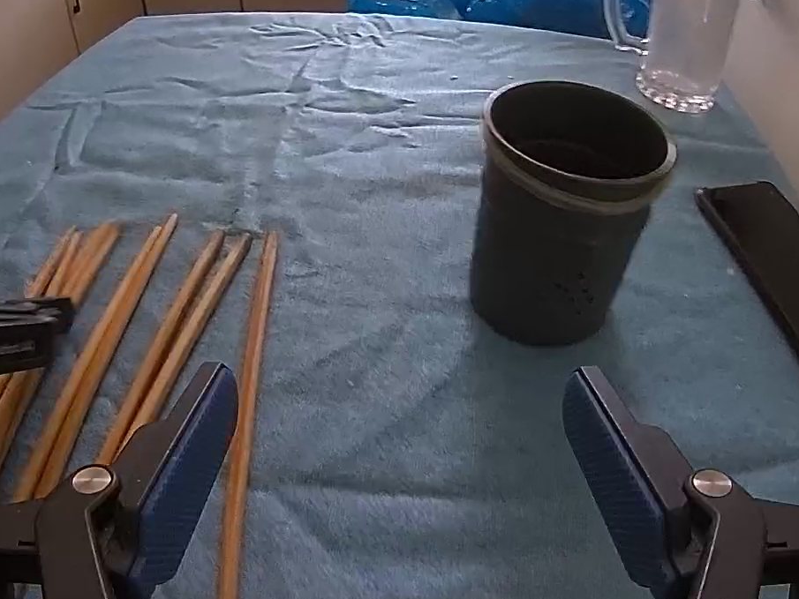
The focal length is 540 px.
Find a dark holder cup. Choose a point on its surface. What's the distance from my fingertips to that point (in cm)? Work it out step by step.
Where the fingertips would meet: pixel (402, 377), depth: about 12.9 cm
Dark holder cup: pixel (573, 259), depth: about 20.6 cm
Ahead = object depth - fingertip depth = 20.6 - 12.9 = 7.7 cm
Right of the fingertips: about 6.8 cm
Down from the fingertips: about -2.4 cm
Distance = sqrt(ahead^2 + right^2 + down^2) = sqrt(7.7^2 + 6.8^2 + (-2.4)^2) = 10.5 cm
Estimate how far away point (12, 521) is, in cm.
6.0
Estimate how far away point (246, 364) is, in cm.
23.0
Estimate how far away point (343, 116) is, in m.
0.400
